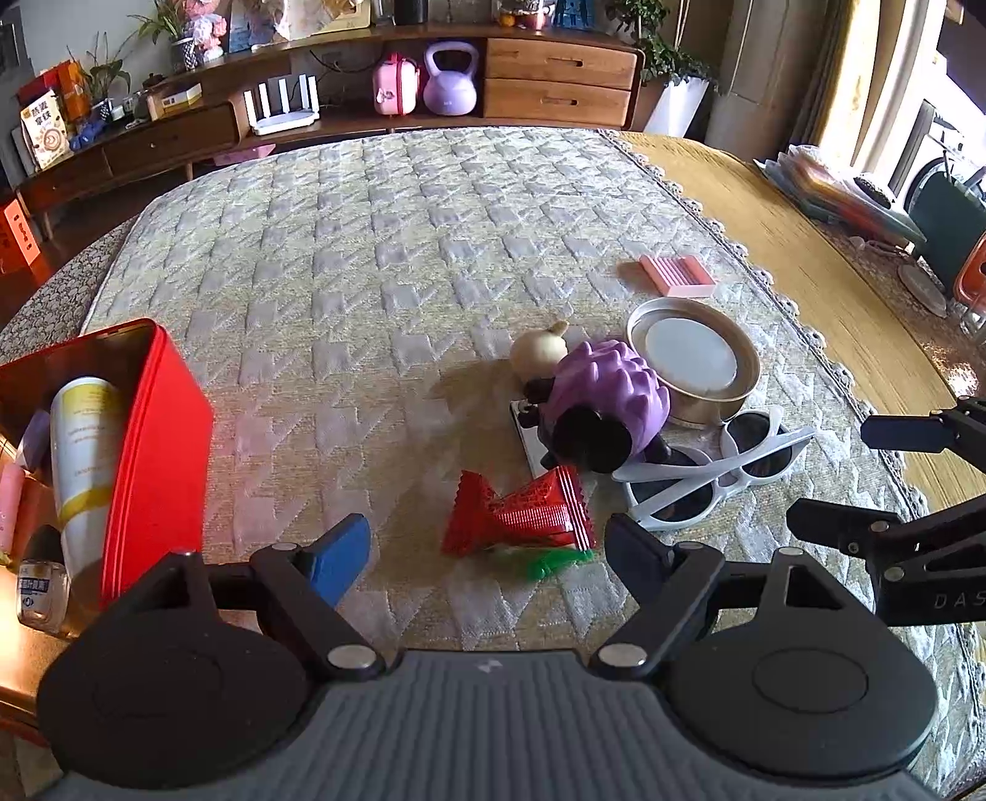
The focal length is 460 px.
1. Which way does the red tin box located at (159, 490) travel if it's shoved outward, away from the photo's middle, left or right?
left
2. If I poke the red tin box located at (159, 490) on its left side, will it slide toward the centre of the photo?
yes
